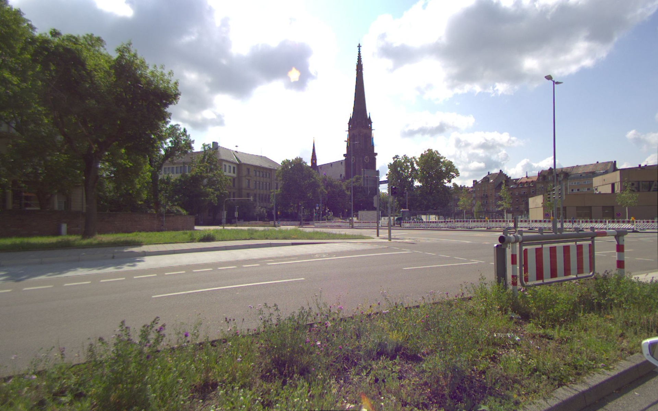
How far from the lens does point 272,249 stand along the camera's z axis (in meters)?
13.4

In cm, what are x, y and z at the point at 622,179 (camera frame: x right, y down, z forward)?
(3471, -320, 4025)

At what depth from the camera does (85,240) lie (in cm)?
1493

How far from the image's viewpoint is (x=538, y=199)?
43085mm

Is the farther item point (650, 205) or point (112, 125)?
point (650, 205)

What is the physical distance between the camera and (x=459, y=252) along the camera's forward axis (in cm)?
1217

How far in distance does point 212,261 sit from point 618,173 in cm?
5625

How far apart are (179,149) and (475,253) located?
5585 cm

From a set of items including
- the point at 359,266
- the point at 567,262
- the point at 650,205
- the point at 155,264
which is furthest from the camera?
the point at 650,205

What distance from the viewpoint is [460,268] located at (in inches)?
344

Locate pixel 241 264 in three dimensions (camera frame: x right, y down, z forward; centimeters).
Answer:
(-253, 154, 948)

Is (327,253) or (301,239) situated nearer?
(327,253)

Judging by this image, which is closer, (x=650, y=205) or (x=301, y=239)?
(x=301, y=239)

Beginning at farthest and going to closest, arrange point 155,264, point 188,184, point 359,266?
point 188,184 > point 155,264 > point 359,266

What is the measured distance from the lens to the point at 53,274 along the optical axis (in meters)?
8.97

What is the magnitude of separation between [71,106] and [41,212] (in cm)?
2008

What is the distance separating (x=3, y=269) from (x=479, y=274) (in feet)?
43.1

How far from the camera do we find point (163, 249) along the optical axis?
13.1 m

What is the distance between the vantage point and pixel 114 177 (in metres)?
36.7

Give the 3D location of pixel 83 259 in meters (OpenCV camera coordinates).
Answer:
(-8.53, 1.70, 11.59)

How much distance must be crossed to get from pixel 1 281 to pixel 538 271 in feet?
37.9

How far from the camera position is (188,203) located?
182ft

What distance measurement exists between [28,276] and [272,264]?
20.5 ft
